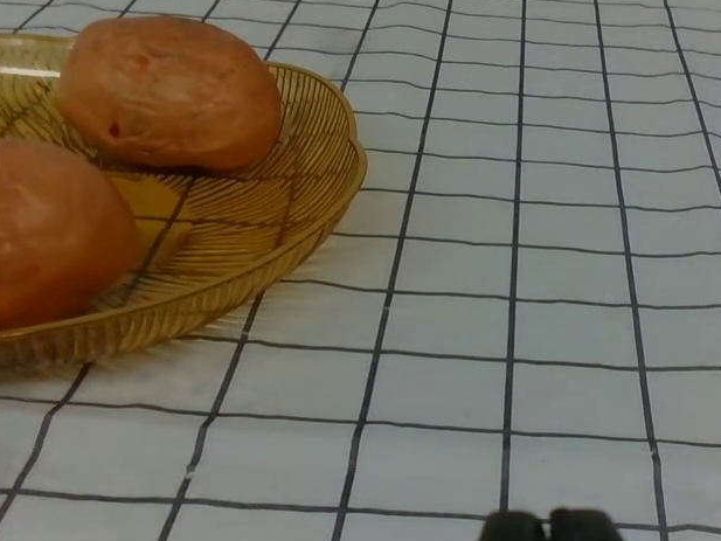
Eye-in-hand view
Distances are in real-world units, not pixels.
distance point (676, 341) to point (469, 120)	20 centimeters.
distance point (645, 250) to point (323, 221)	14 centimeters.
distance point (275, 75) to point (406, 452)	22 centimeters.
